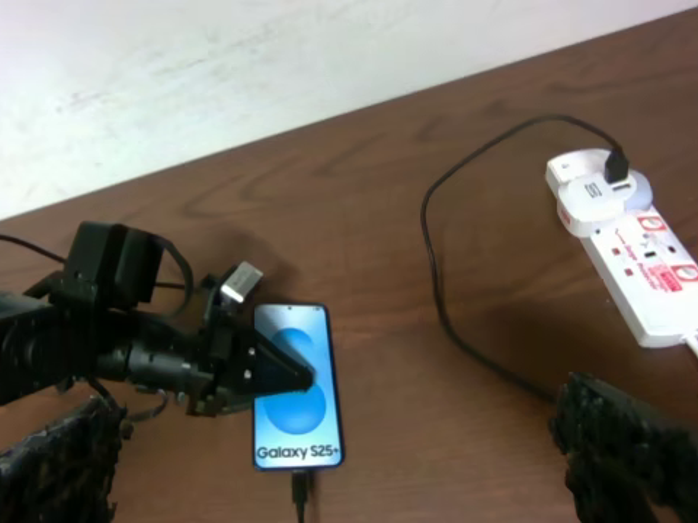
If I'm looking through this camera, how far away is the spot at [489, 220]? -> It's roughly 49.8 cm from the lens.
The spot at [16, 475] is it farther from camera than the spot at [697, 204]? Return a boolean. -> False
How far is it from the spot at [575, 279] over to the spot at [697, 204]? -> roughly 13.6 cm
Camera-to-spot at [140, 76] range? -> 58.1 cm.
